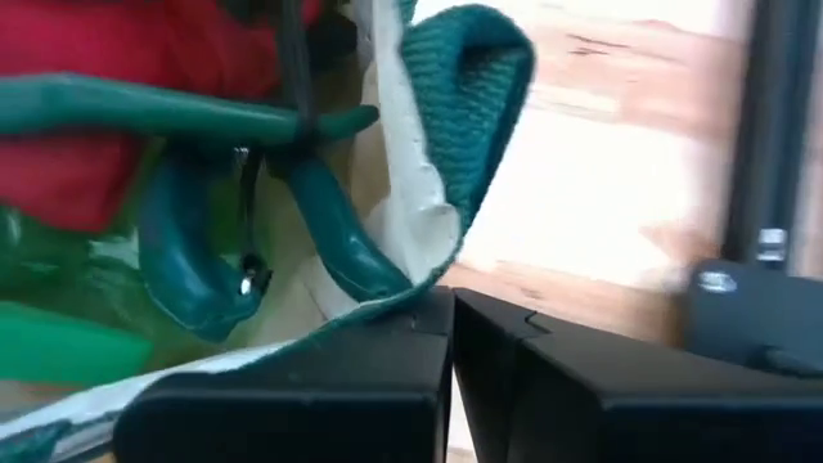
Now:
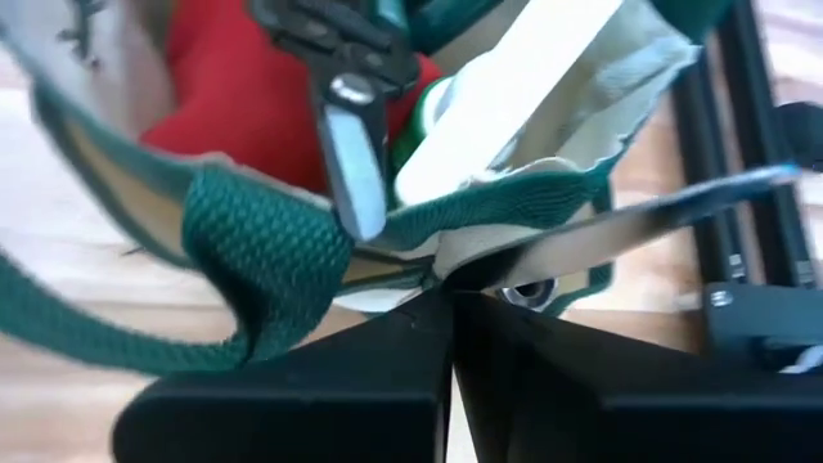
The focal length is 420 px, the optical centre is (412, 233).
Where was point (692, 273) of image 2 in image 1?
[708, 245]
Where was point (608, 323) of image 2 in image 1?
[551, 286]
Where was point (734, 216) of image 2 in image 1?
[796, 178]
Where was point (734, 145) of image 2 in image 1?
out of view
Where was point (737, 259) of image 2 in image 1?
[775, 235]
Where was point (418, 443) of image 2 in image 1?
on the gripper
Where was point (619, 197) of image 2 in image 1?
[616, 132]
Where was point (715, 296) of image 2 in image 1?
[708, 279]
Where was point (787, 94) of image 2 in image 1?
out of view
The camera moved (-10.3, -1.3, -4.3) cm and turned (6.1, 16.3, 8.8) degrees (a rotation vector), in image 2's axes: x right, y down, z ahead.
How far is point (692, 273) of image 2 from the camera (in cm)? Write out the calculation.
In image 1: (708, 245)
Lens distortion: small
Without the rotation = (708, 245) rotated by (-6.1, -16.3, -8.8) degrees = (558, 254)
Disparity in x = 558 - 692 = -134 px
Pixels from centre = 558 - 412 = 146 px
Depth = (focal length * move right - pixels from centre * move ahead) / disparity = (420 * (-10.3) - 146 * (-4.3)) / (-134) = (-4326 - (-627.8)) / (-134) = -3698.2 / (-134) = 27.6 cm
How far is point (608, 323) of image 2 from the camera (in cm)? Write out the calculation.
In image 1: (551, 286)
Lens distortion: small
Without the rotation = (551, 286) rotated by (-6.1, -16.3, -8.8) degrees = (438, 316)
Disparity in x = 438 - 608 = -170 px
Pixels from centre = 438 - 412 = 26 px
Depth = (focal length * move right - pixels from centre * move ahead) / disparity = (420 * (-10.3) - 26 * (-4.3)) / (-170) = (-4326 - (-111.8)) / (-170) = -4214.2 / (-170) = 24.8 cm
